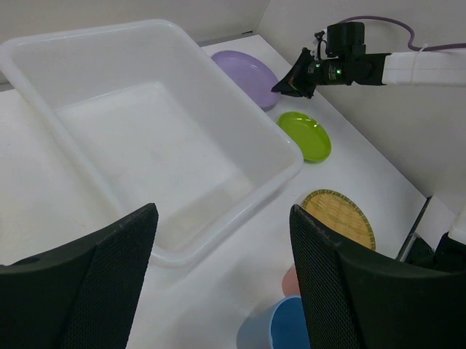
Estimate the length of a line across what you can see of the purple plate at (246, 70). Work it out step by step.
True size ≈ 19.2 cm
Edge pixels: (227, 51), (277, 100)
Size in pixels = √((277 − 227)² + (100 − 51)²) = 70 px
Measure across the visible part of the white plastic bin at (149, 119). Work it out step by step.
True size ≈ 39.1 cm
Edge pixels: (58, 33), (243, 220)
Size in pixels = √((243 − 58)² + (220 − 33)²) = 263 px
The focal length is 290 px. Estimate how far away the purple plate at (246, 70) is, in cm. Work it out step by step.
Distance from the camera = focal length × true size / size in pixels = 290 × 19.2 / 70 = 79.5 cm
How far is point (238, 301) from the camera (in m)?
0.444
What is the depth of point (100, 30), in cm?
46.2
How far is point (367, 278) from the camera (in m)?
0.063
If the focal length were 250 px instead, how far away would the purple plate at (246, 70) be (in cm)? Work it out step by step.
Distance from the camera = focal length × true size / size in pixels = 250 × 19.2 / 70 = 68.6 cm
